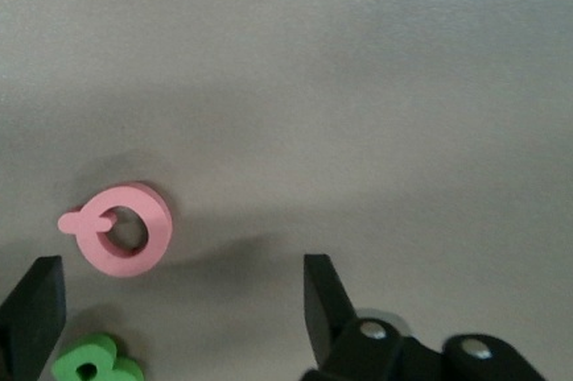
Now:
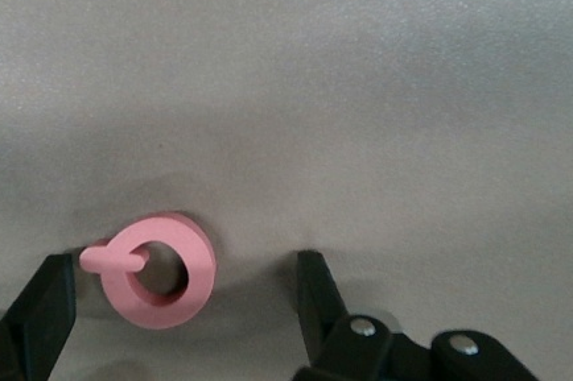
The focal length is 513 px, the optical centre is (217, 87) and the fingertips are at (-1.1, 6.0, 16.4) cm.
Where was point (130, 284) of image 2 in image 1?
[100, 241]
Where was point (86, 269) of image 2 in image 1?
[64, 231]
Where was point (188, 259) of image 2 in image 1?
[147, 220]
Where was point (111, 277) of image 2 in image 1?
[85, 237]
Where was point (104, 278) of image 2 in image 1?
[79, 238]
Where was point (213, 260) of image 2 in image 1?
[169, 220]
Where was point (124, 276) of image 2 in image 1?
[95, 235]
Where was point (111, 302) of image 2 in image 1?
[86, 257]
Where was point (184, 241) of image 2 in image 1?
[144, 206]
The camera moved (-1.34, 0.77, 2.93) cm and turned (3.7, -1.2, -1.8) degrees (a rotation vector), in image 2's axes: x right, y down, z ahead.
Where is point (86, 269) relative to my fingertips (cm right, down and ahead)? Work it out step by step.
Same point in image 1: (64, 231)
Lens distortion: small
With the camera's turn undone = (64, 231) rotated by (-3.7, 1.2, 1.8) degrees = (68, 262)
Disparity in x = 68 - 86 = -18 px
Pixels from centre = 68 - 217 = -149 px
Depth = (focal length × move right - pixels from centre × move ahead) / disparity = (513 × (-1.34) - (-149) × 2.93) / (-18) = (-687.42 - (-436.57)) / (-18) = -250.85 / (-18) = 13.9 cm
Right of the camera = (x - centre x) × depth / focal length = (86 - 217) × 13.9 / 513 = -3.5 cm
Down from the camera = (y - centre y) × depth / focal length = (269 - 87) × 13.9 / 513 = 4.9 cm
From the fingertips = (right, down, depth) - fingertips = (-3.5, 4.9, 13.9) - (-1.1, 6.0, 16.4) = (-2.4, -1.1, -2.5) cm
Would the fingertips close on that exact spot? maybe
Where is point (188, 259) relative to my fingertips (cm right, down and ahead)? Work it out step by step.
Same point in image 1: (147, 220)
Lens distortion: small
With the camera's turn undone = (147, 220) rotated by (-3.7, 1.2, 1.8) degrees = (152, 253)
Disparity in x = 152 - 188 = -36 px
Pixels from centre = 152 - 217 = -65 px
Depth = (focal length × move right - pixels from centre × move ahead) / disparity = (513 × (-1.34) - (-65) × 2.93) / (-36) = (-687.42 - (-190.45)) / (-36) = -496.97 / (-36) = 13.8 cm
Right of the camera = (x - centre x) × depth / focal length = (188 - 217) × 13.8 / 513 = -0.8 cm
Down from the camera = (y - centre y) × depth / focal length = (259 - 87) × 13.8 / 513 = 4.6 cm
From the fingertips = (right, down, depth) - fingertips = (-0.8, 4.6, 13.8) - (-1.1, 6.0, 16.4) = (0.3, -1.4, -2.6) cm
Would the fingertips close on that exact spot? maybe
